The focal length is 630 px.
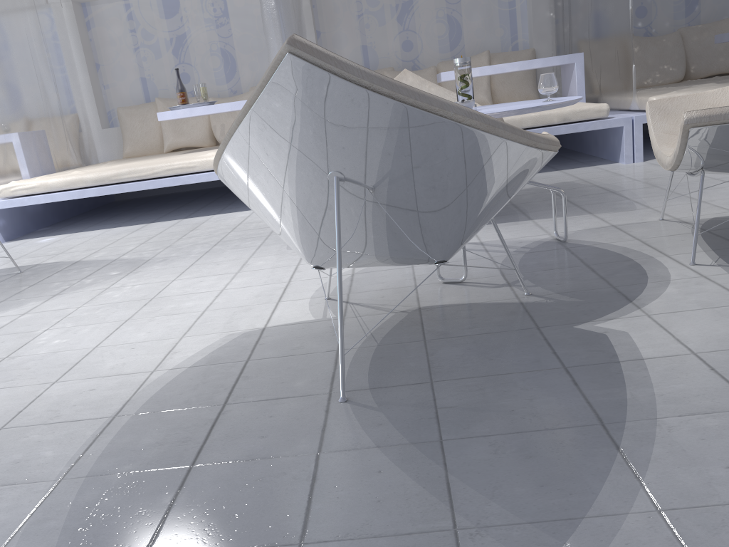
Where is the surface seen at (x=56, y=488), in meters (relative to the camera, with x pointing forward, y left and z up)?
(1.18, 0.58, -0.40)

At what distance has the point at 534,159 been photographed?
56.7 inches

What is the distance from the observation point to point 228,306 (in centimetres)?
219

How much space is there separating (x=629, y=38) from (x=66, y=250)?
3.70m

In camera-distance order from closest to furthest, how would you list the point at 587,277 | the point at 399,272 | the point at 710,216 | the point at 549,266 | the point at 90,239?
the point at 587,277
the point at 549,266
the point at 399,272
the point at 710,216
the point at 90,239

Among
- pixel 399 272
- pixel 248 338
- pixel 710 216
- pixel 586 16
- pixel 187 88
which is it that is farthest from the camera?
pixel 187 88

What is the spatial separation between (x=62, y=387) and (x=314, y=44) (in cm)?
112

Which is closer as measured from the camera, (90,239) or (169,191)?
(90,239)

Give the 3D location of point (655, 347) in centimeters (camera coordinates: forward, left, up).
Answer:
(142, -66, -17)

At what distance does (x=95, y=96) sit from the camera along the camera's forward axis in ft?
20.1

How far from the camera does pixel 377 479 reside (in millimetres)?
1071

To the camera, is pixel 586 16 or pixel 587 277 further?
pixel 586 16

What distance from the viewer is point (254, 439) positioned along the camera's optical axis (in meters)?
1.26

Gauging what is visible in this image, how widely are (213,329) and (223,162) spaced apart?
2.11 ft

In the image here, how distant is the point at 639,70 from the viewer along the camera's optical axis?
18.5ft

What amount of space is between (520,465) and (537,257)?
1.31 m

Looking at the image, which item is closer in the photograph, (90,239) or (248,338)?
(248,338)

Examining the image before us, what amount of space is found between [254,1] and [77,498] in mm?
5729

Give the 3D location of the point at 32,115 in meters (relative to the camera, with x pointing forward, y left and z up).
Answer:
(5.15, 2.71, 1.29)

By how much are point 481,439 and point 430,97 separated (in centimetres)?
67

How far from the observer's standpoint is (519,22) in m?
5.97

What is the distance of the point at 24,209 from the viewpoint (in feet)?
15.7

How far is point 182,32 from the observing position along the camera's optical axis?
20.0 ft
